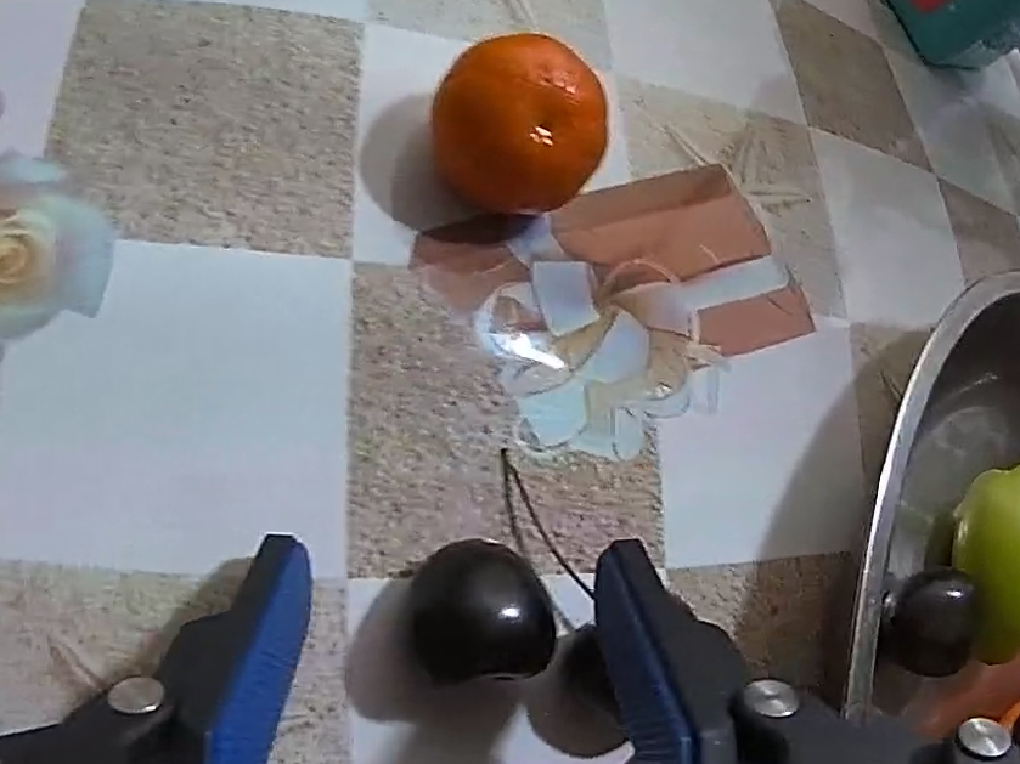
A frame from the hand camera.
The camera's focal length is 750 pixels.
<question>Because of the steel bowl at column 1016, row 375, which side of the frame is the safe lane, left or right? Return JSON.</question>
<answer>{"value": "left"}</answer>
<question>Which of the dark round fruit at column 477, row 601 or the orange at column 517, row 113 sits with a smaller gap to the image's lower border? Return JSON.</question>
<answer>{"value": "the dark round fruit"}</answer>
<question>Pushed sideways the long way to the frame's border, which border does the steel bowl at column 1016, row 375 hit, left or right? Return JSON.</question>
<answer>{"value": "left"}</answer>
